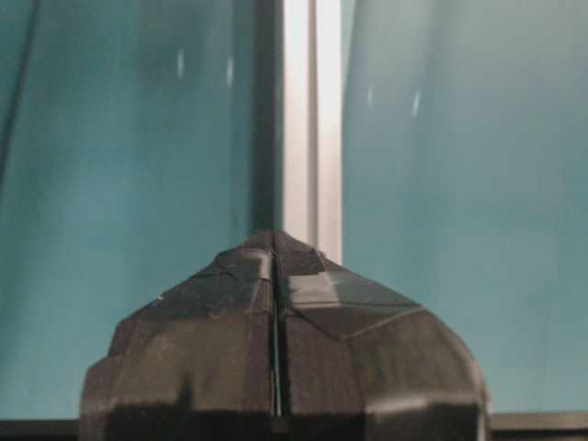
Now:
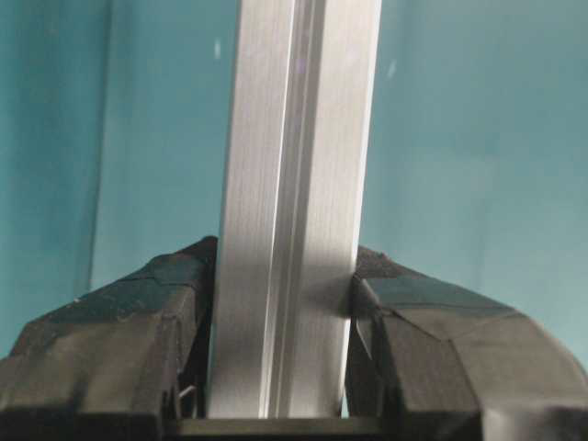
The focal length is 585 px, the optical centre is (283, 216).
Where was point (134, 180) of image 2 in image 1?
[23, 219]
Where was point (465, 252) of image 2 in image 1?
[501, 328]
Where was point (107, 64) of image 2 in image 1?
[0, 60]
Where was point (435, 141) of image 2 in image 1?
[450, 172]
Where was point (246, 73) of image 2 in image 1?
moved
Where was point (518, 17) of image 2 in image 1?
[544, 22]
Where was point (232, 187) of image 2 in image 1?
moved
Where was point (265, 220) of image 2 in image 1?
moved
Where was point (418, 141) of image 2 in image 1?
[427, 173]
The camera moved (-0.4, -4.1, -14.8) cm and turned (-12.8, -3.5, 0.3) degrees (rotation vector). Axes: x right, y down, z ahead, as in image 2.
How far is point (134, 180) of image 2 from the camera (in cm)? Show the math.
Match in image 1: (23, 219)
Lens distortion: small
With the camera's turn undone = (23, 219) rotated by (12.8, 3.5, -0.3) degrees = (59, 89)
Shift in y = 89 - 180 = -91 px
Pixels from centre = 89 - 216 = -127 px
Depth = (focal length * move down - pixels from centre * move ahead) / shift = (585 * (-4.1) - (-127) * (-14.8)) / (-91) = (-2398.5 - 1879.6) / (-91) = -4278.1 / (-91) = 47.0 cm
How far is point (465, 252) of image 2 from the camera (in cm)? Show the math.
Match in image 1: (501, 328)
Lens distortion: small
With the camera's turn undone = (501, 328) rotated by (12.8, 3.5, -0.3) degrees = (539, 196)
Shift in x = 539 - 465 = 74 px
Pixels from centre = 539 - 283 = 256 px
Depth = (focal length * move right - pixels from centre * move ahead) / shift = (585 * (-0.4) - 256 * (-14.8)) / 74 = (-234 - (-3788.8)) / 74 = 3554.8 / 74 = 48.0 cm
